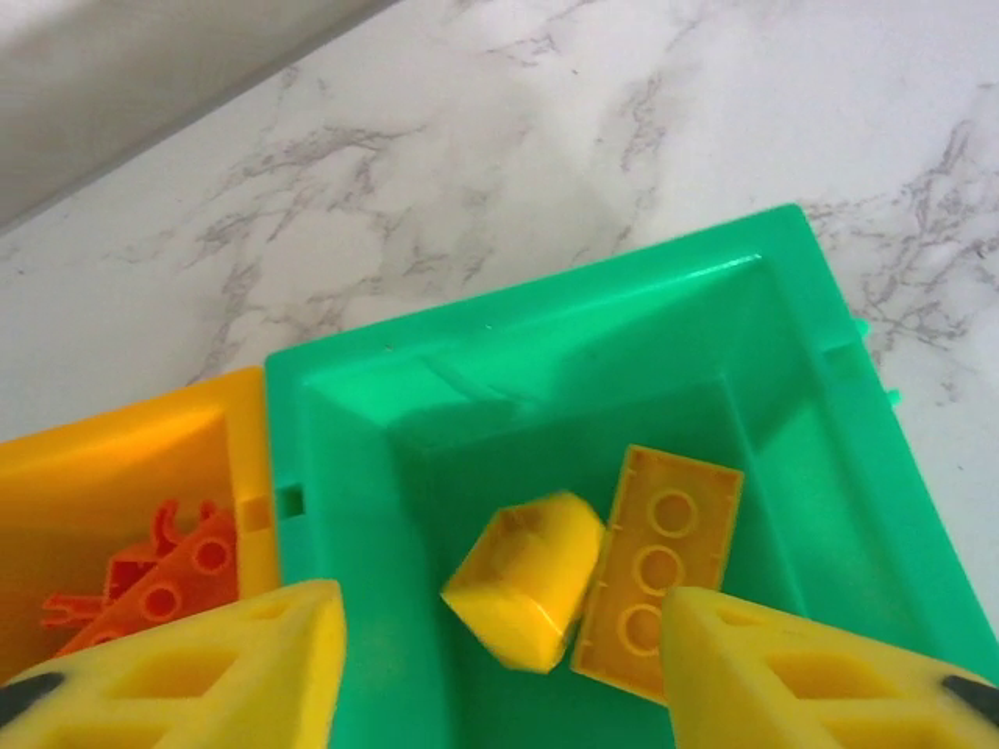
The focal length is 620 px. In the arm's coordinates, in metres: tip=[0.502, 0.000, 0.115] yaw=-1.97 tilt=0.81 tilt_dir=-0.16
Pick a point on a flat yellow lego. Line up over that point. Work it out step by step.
Flat yellow lego: pixel (664, 562)
Going straight down, the gripper lands at: (556, 612)
Gap right in the picture ≈ 0.024 m
Gap up in the picture ≈ 0.012 m
Picture right, in the arm's axes = (cos(yaw), sin(yaw)) = (cos(-1.97), sin(-1.97)) = (-0.389, -0.921)
Picture up, in the arm's axes = (-sin(yaw), cos(yaw)) = (0.921, -0.389)
Move = gap right × picture right + gap up × picture up = 0.024 × (-0.389, -0.921) + 0.012 × (0.921, -0.389) = (0.002, -0.027) m
Target = tip + move = (0.502, 0.000) + (0.002, -0.027) = (0.504, -0.027) m
Distance to move = √(0.002² + (-0.027)²) = 0.027 m
Lined up already (within 0.02 m)? 0.027 ≥ 0.02, so no
